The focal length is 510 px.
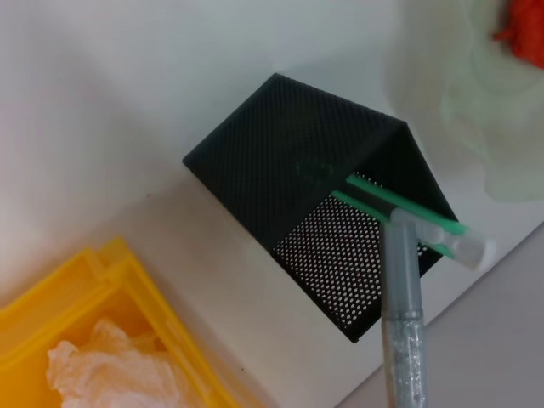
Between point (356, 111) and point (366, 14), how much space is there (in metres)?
0.105

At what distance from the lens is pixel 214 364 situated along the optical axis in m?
0.335

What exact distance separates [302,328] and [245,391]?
0.058m

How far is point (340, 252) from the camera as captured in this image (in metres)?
0.258

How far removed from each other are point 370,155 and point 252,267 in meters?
0.150

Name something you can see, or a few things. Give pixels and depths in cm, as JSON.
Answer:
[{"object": "paper ball", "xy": [110, 370], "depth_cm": 26.0}]

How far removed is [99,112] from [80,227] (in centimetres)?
5.9

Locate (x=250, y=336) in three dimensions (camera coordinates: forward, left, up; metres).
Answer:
(0.340, 0.018, -0.087)

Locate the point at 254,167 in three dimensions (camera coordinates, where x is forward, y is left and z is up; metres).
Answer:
(0.226, 0.010, 0.017)

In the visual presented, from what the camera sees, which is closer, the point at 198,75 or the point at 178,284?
the point at 198,75

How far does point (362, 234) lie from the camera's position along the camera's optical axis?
0.846ft

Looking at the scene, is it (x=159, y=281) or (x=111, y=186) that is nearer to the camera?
(x=111, y=186)

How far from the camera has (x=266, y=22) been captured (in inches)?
10.43

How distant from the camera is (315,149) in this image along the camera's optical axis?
20.9 centimetres

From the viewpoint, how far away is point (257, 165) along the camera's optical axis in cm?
22.6

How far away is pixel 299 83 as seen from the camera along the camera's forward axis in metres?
0.254

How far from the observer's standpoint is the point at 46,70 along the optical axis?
0.230 meters
